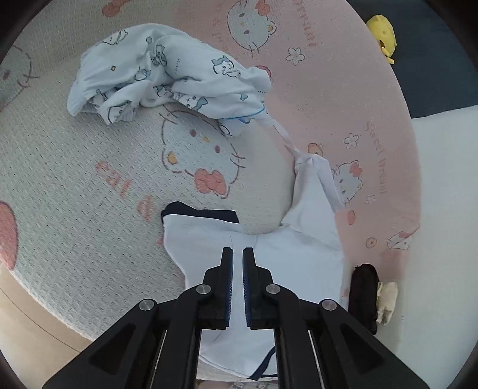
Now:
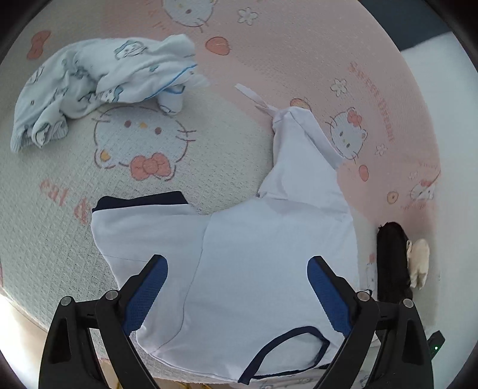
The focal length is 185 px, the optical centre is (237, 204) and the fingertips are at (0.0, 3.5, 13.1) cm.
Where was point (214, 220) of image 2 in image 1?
[259, 241]
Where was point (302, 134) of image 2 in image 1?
[319, 180]
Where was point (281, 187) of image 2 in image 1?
[299, 222]
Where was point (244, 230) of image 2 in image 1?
[279, 253]
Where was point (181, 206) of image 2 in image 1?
[235, 225]
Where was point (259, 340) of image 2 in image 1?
[269, 342]
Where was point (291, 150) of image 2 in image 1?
[310, 193]
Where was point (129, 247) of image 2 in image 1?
[193, 254]
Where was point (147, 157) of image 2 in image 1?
[209, 172]
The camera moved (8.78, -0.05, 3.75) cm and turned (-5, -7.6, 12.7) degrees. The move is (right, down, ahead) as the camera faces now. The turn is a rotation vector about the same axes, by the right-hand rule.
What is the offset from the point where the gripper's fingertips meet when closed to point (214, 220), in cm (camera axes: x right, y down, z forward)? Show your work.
Same point in image 1: (259, 241)
Lens distortion: small
With the camera's turn undone = (259, 241) rotated by (5, 7.6, -12.7) degrees = (290, 217)
Shift in x = 290 - 214 = 76 px
Pixels from centre = 290 - 237 = 53 px
Depth = (focal length * move right - pixels from centre * move ahead) / shift = (185 * 8.78 - 53 * 3.75) / 76 = (1624.3 - 198.75) / 76 = 1425.55 / 76 = 18.8 cm
Right of the camera = (x - centre x) * depth / focal length = (214 - 237) * 18.8 / 185 = -2.3 cm
Down from the camera = (y - centre y) * depth / focal length = (220 - 204) * 18.8 / 185 = 1.6 cm
Offset = (right, down, depth) - fingertips = (-2.3, 1.6, 18.8) - (0.0, 3.5, 13.1) = (-2.3, -1.9, 5.7) cm
Would the fingertips close on that exact spot? no
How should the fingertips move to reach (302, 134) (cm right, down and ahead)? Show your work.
Same point in image 1: (319, 180)
Lens distortion: small
With the camera's turn undone = (319, 180) rotated by (5, 7.6, -12.7) degrees = (342, 139)
Shift in x = 342 - 302 = 40 px
Pixels from centre = 342 - 237 = 105 px
Depth = (focal length * move right - pixels from centre * move ahead) / shift = (185 * 8.78 - 105 * 3.75) / 40 = (1624.3 - 393.75) / 40 = 1230.55 / 40 = 30.8 cm
Right of the camera ≈ 12.0 cm
Down from the camera ≈ -13.0 cm
Offset = (right, down, depth) - fingertips = (12.0, -13.0, 30.8) - (0.0, 3.5, 13.1) = (12.0, -16.5, 17.7) cm
Would the fingertips close on that exact spot? no
